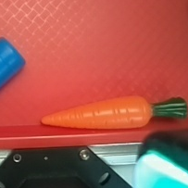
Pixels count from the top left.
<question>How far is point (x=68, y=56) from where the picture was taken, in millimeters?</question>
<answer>290 millimeters</answer>
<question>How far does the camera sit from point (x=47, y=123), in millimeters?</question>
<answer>278 millimeters</answer>
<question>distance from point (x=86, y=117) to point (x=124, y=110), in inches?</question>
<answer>1.3 inches</answer>
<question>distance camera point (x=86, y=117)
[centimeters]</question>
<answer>27.5 centimeters</answer>
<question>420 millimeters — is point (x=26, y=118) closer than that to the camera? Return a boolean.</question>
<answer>true</answer>
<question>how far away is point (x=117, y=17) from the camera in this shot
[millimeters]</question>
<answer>300 millimeters</answer>
